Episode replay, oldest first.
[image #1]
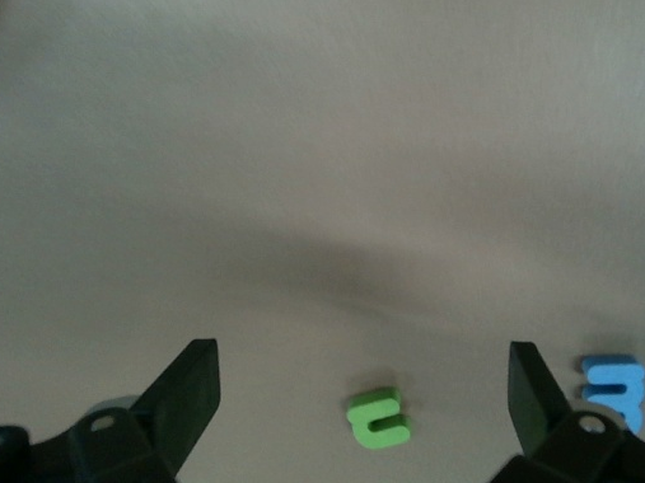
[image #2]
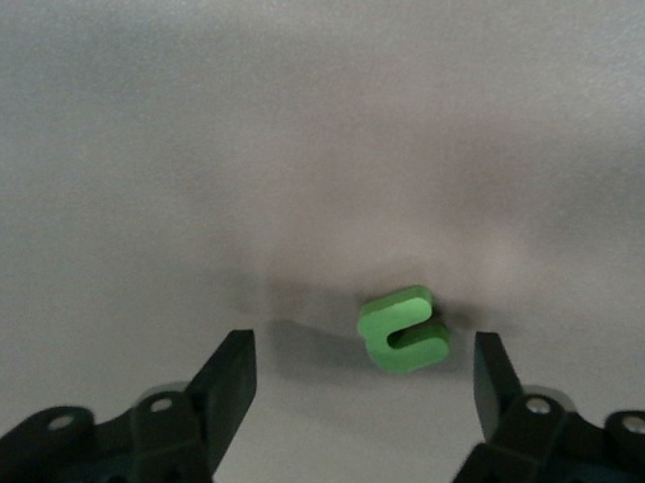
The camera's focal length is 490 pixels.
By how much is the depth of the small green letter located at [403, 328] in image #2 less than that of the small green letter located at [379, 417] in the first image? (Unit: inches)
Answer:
2.3in
